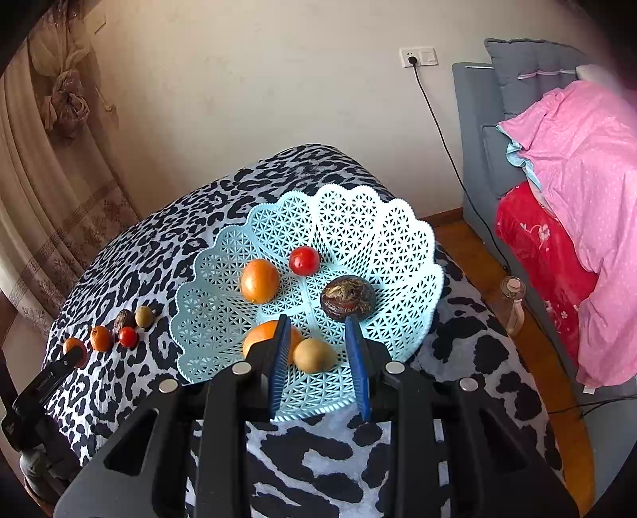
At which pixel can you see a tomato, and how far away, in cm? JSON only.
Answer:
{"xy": [303, 260], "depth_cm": 22.7}

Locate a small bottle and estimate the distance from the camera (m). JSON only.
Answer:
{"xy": [514, 305], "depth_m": 0.625}

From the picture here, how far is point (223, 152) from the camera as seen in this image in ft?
3.081

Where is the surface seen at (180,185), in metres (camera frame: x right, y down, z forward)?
(-0.644, -0.364, 1.010)

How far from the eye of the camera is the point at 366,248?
0.739 ft

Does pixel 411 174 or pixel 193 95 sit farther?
pixel 411 174

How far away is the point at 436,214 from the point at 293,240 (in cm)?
119.5

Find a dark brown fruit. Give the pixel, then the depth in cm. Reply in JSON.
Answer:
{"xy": [347, 298], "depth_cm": 17.9}

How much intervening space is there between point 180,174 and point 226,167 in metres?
0.238

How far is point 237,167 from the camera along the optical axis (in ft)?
3.252

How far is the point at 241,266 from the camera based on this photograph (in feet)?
0.813

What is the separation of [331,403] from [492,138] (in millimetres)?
1115

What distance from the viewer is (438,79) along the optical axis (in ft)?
2.497

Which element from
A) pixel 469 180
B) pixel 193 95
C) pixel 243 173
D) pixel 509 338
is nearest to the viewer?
pixel 509 338

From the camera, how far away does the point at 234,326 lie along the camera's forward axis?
0.209 meters

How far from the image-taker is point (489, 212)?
0.922m

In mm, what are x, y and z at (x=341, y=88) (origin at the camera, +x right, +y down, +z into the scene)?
(107, -699, 808)

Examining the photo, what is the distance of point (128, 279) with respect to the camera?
1.130ft

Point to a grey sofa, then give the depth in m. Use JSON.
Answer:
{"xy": [478, 132], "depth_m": 0.781}

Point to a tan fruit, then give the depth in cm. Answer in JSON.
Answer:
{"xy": [315, 355], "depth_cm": 15.2}

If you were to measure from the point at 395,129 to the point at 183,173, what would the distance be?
3.228ft

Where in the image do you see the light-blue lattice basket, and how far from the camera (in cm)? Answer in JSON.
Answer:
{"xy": [358, 227], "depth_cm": 23.3}
